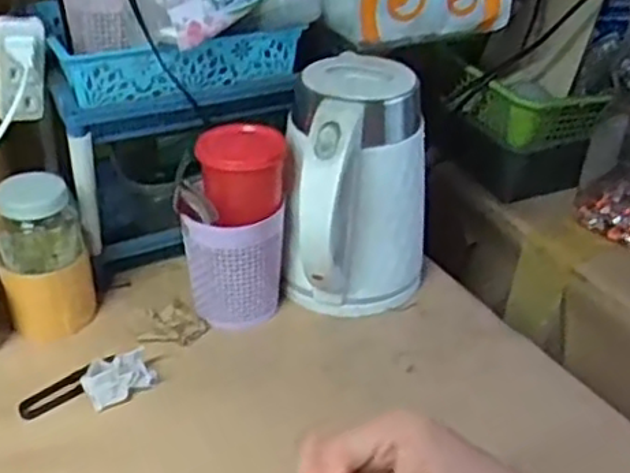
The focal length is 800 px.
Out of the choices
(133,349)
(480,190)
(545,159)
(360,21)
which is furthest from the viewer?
(480,190)

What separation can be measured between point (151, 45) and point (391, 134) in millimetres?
230

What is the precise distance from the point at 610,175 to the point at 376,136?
17.27 inches

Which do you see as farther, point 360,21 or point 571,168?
point 571,168

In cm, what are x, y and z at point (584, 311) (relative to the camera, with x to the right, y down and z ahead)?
(30.3, 8.4, 91.1)

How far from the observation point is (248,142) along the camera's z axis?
0.703m

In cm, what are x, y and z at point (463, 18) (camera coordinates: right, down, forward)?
(16.1, -23.6, 87.8)

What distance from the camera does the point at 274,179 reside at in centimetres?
70.1

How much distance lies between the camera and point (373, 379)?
71.5 centimetres

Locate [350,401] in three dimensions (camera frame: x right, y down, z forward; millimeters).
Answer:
(31, 147, 709)

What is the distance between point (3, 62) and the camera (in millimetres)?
725

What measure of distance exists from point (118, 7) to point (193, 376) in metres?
0.347

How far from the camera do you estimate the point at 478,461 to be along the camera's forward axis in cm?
40.7

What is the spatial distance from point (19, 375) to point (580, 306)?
60.5 centimetres

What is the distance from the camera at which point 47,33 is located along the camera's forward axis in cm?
72.1

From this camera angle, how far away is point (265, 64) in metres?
0.794

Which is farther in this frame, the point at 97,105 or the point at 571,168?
the point at 571,168

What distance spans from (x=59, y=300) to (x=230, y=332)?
158 millimetres

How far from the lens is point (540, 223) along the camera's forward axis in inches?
37.65

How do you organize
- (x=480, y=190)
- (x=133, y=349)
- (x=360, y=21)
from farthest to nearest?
(x=480, y=190) → (x=360, y=21) → (x=133, y=349)

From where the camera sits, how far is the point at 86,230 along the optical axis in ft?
2.482

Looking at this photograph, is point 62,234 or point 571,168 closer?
point 62,234

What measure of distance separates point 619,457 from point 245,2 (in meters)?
0.501
